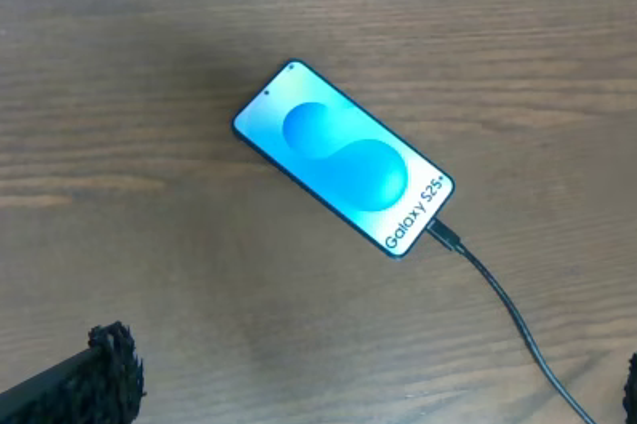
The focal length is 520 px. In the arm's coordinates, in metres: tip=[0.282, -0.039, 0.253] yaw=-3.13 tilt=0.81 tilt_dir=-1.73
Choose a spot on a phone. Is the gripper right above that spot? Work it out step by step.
Phone: at (352, 162)
Where the gripper would land: (309, 375)
Error right in the picture: about 0.022 m
Error up in the picture: about 0.145 m
Picture right, in the arm's axes = (cos(yaw), sin(yaw)) = (cos(-3.13), sin(-3.13)) = (-1.000, -0.012)
Picture up, in the arm's axes = (-sin(yaw), cos(yaw)) = (0.012, -1.000)
Move = error right * picture right + error up * picture up = 0.022 * (-1.000, -0.012) + 0.145 * (0.012, -1.000) = (-0.020, -0.145) m
Target = tip + move = (0.282, -0.039) + (-0.020, -0.145) = (0.262, -0.184) m
Length of the move = sqrt((-0.020)^2 + (-0.145)^2) = 0.146 m
Lined up (within 0.02 m)? 0.146 >= 0.02, so no
